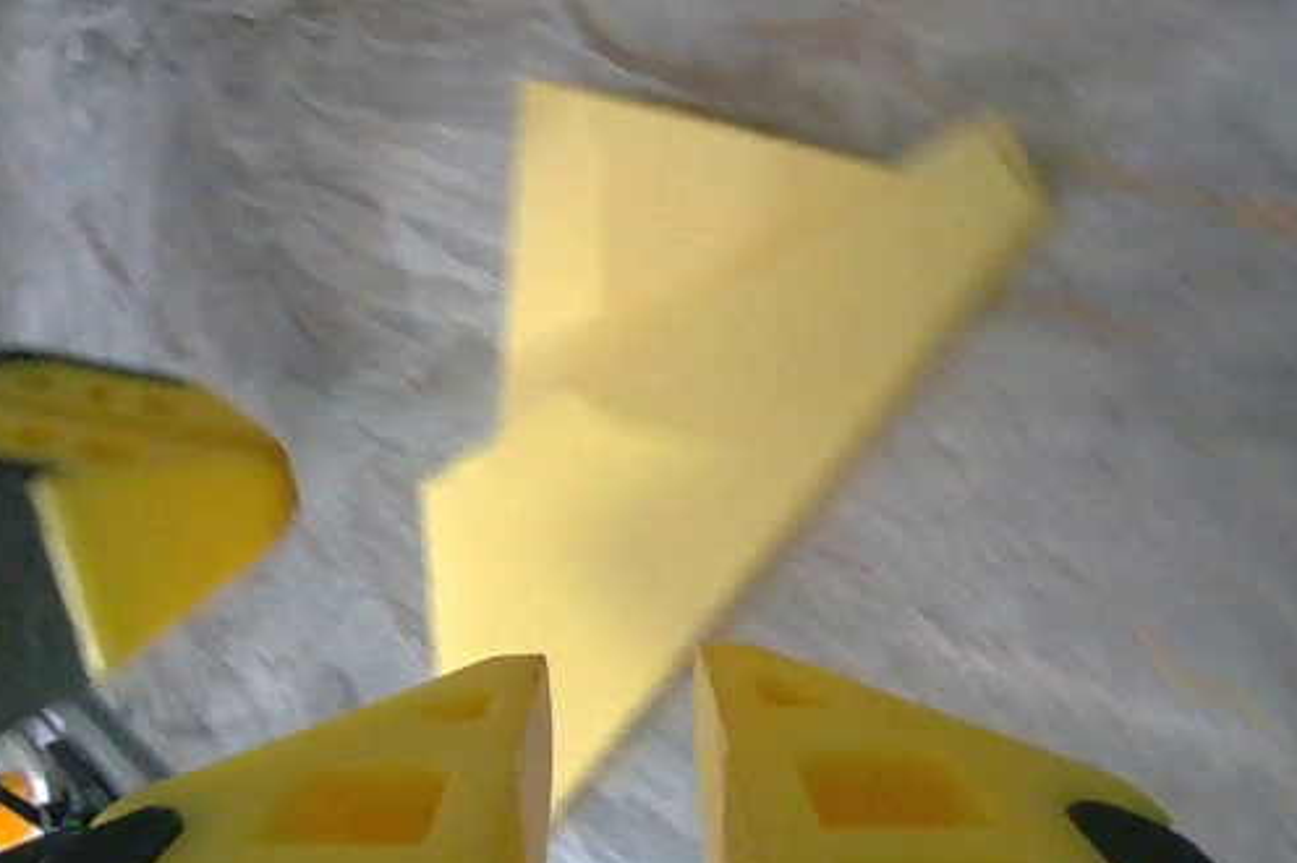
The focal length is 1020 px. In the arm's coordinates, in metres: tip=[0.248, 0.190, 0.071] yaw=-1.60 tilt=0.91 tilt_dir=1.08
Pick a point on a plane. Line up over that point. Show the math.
Plane: at (689, 390)
Where the gripper would land: (958, 559)
Error right in the picture ≈ -0.042 m
Error up in the picture ≈ 0.018 m
Picture right, in the arm's axes = (cos(yaw), sin(yaw)) = (cos(-1.60), sin(-1.60)) = (-0.029, -1.000)
Picture up, in the arm's axes = (-sin(yaw), cos(yaw)) = (1.000, -0.029)
Move = error right · picture right + error up · picture up = -0.042 · (-0.029, -1.000) + 0.018 · (1.000, -0.029) = (0.019, 0.041) m
Target = tip + move = (0.248, 0.190) + (0.019, 0.041) = (0.267, 0.231) m
Length of the move = √(0.019² + 0.041²) = 0.045 m
Lined up already (within 0.02 m)? 0.045 ≥ 0.02, so no
